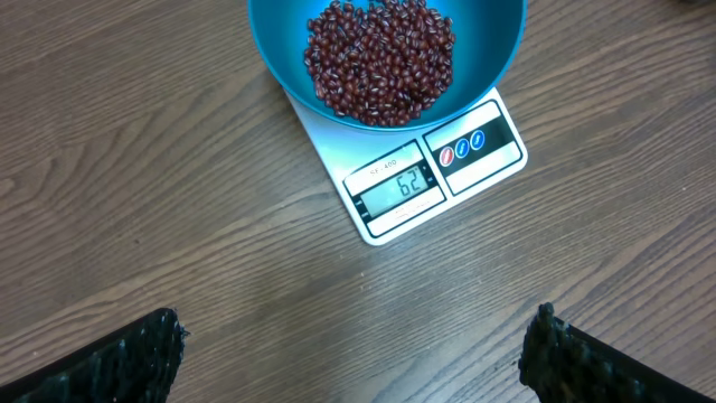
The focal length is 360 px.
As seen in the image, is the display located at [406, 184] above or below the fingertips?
Above
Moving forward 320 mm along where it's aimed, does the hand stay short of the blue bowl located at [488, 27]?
No
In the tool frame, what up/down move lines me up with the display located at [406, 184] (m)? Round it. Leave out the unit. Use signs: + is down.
0.04
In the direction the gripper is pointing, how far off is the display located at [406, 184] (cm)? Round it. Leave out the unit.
20
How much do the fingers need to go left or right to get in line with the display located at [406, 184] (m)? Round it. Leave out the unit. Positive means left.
-0.04
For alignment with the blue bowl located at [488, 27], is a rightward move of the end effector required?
Yes
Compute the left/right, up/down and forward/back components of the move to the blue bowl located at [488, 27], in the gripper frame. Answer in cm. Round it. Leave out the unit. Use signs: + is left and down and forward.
[-9, -7, 21]
